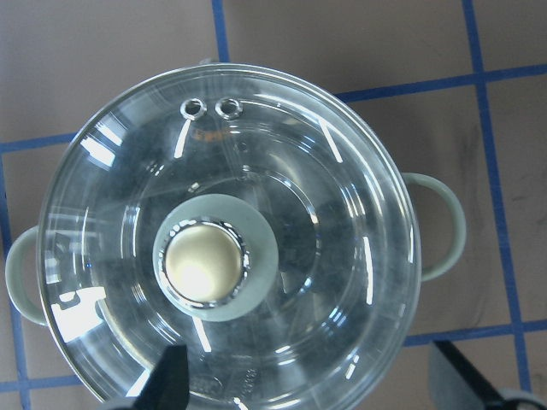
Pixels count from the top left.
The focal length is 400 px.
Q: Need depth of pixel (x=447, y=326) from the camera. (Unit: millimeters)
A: 372 mm
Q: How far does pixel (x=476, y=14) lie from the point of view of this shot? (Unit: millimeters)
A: 377 mm
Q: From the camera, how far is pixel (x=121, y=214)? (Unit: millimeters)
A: 291 mm
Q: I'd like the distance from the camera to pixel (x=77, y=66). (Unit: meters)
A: 0.40 m
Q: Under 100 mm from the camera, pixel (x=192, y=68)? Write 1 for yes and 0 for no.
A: 0
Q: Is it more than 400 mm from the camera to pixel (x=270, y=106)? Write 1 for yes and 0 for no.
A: 0
